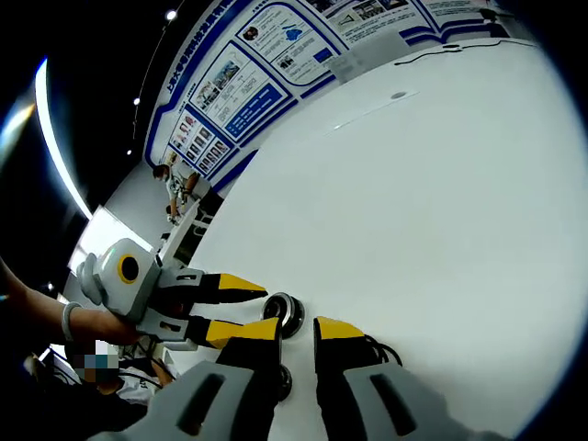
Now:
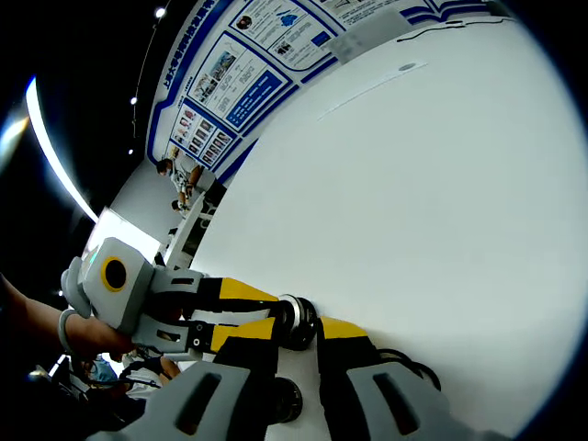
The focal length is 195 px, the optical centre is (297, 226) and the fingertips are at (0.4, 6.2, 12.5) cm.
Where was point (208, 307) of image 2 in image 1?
[206, 300]
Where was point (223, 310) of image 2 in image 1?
[220, 301]
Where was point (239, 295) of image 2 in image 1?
[235, 286]
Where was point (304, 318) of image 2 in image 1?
[294, 311]
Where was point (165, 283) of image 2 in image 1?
[171, 279]
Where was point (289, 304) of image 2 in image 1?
[283, 300]
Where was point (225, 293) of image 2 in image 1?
[223, 286]
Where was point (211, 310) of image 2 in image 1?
[209, 303]
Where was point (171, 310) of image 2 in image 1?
[173, 306]
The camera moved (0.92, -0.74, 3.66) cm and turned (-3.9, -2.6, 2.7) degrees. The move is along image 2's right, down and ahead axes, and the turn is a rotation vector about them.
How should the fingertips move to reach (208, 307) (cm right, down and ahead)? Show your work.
In image 1: (206, 300)
Lens distortion: too large to triangulate
Depth: about 14.5 cm
Right of the camera: about -7.7 cm
Down from the camera: about 6.9 cm
From the fingertips = (right, down, depth) - fingertips = (-7.7, 6.9, 14.5) - (0.4, 6.2, 12.5) = (-8.1, 0.7, 2.0) cm
If I closed now, would that point be between the fingertips? no
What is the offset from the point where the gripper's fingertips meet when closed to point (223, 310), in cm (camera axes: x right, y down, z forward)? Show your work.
In image 1: (220, 301)
Lens distortion: too large to triangulate
Depth: about 14.6 cm
Right of the camera: about -6.3 cm
Down from the camera: about 7.1 cm
From the fingertips = (right, down, depth) - fingertips = (-6.3, 7.1, 14.6) - (0.4, 6.2, 12.5) = (-6.7, 0.9, 2.1) cm
If I closed now, would that point be between the fingertips? no
